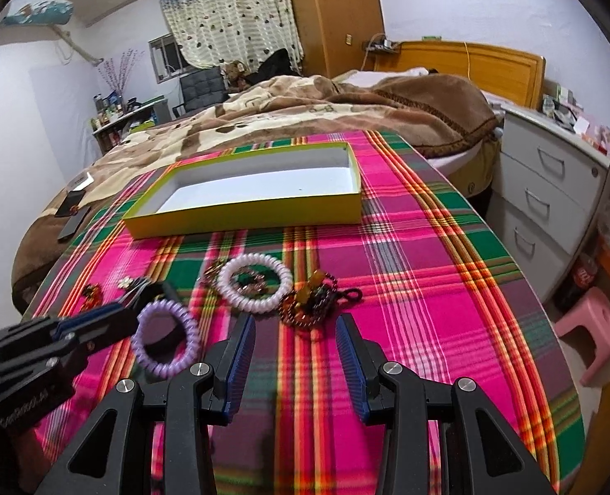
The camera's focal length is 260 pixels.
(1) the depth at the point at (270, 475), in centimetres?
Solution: 9.0 cm
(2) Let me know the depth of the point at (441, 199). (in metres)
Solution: 0.258 m
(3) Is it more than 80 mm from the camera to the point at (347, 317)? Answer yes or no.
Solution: yes
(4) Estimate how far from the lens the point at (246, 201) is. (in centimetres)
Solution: 22.9 cm
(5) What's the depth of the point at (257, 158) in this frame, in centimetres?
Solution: 35.2 cm
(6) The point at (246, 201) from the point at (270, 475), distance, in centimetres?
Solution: 21.4 cm
